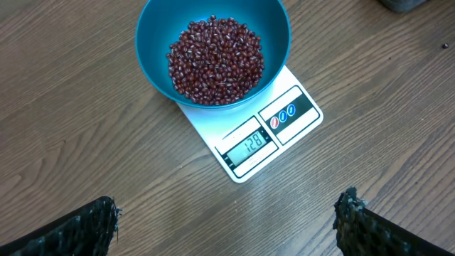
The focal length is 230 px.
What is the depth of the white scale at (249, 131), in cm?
31.3
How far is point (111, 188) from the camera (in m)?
0.317
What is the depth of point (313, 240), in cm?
29.6
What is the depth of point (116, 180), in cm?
31.9
